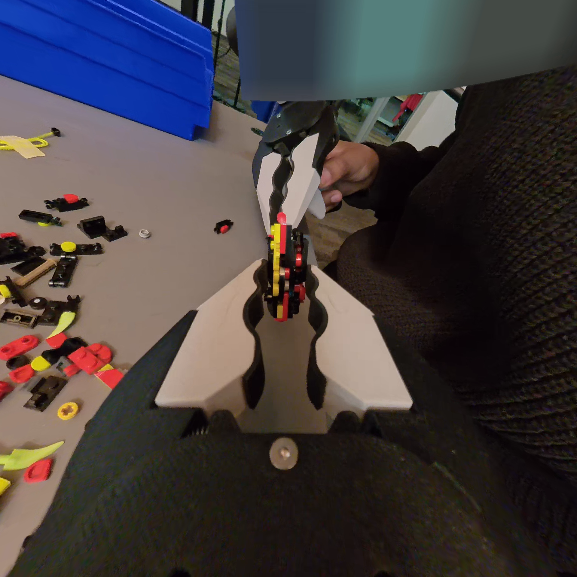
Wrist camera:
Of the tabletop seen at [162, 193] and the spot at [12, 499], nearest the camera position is the spot at [12, 499].
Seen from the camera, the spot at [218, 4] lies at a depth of 309.2 cm.
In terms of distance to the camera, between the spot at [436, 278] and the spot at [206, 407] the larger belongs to the spot at [436, 278].
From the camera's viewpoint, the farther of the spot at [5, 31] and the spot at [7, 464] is the spot at [5, 31].
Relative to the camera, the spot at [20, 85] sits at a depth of 27.5 cm.
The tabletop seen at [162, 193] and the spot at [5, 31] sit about 22.2 cm from each other.
